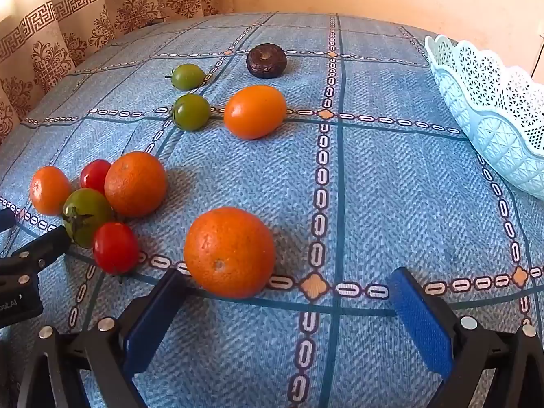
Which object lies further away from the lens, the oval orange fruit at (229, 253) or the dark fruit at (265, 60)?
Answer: The dark fruit.
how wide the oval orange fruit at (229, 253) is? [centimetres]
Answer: Roughly 3.7 centimetres.
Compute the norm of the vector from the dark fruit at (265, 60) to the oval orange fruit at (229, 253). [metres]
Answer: Roughly 0.194 metres.
